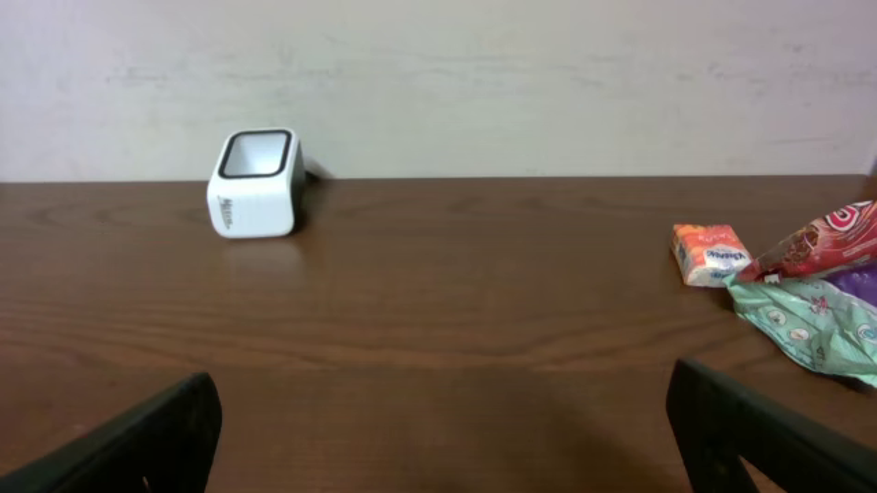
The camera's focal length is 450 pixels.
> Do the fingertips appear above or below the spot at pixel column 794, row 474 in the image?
In the image, the fingertips are above the spot at pixel column 794, row 474.
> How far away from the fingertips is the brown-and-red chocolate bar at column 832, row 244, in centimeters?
Approximately 36.2 cm.
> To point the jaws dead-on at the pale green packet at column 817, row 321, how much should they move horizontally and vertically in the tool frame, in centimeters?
In the gripper frame, pointing the fingers straight at the pale green packet at column 817, row 321 calls for a shift of 26.9 cm to the right and 10.7 cm down.
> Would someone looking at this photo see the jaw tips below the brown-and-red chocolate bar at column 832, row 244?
Yes.
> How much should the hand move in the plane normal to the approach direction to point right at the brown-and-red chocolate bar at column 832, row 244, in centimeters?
It's 28.3 cm to the right and 6.0 cm down in the gripper's frame.
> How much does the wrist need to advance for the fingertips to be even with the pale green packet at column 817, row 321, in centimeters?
I'd say 19.1 cm.
